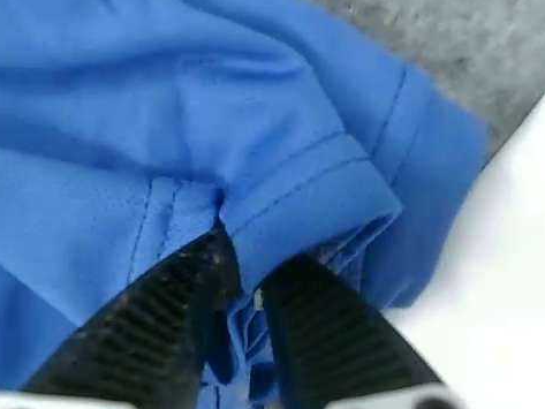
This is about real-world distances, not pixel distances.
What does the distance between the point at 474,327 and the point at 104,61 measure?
118 millimetres

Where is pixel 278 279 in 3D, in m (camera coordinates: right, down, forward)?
(0.001, 0.016, 0.117)

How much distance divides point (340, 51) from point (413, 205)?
0.040 m

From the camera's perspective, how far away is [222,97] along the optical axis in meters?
0.119

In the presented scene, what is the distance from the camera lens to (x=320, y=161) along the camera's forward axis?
0.375ft

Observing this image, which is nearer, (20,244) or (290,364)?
(290,364)

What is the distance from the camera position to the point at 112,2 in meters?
0.111

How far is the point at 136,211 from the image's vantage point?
0.126 metres

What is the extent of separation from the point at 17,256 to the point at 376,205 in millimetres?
86

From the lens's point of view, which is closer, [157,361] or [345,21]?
[157,361]

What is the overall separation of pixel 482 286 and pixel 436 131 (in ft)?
0.153

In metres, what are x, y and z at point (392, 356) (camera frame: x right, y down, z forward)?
(0.021, 0.026, 0.093)

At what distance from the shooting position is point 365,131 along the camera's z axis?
119 mm

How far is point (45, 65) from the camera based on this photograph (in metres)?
0.117

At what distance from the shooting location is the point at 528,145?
0.410 ft

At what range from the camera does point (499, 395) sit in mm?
158
